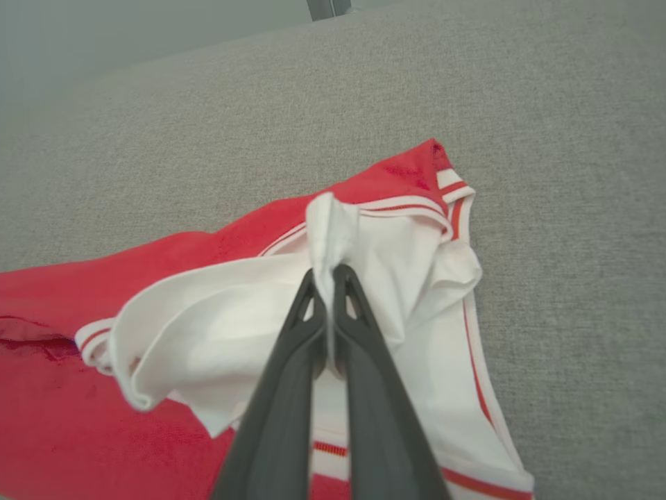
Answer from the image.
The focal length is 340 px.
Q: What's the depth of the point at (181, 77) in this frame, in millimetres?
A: 304
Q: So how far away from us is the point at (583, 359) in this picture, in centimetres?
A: 13.4
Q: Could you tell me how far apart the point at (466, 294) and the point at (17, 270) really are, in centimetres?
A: 29.1
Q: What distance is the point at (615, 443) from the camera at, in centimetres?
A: 12.1
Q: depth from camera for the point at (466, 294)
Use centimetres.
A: 15.0
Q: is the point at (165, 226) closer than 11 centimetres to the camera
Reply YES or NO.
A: NO
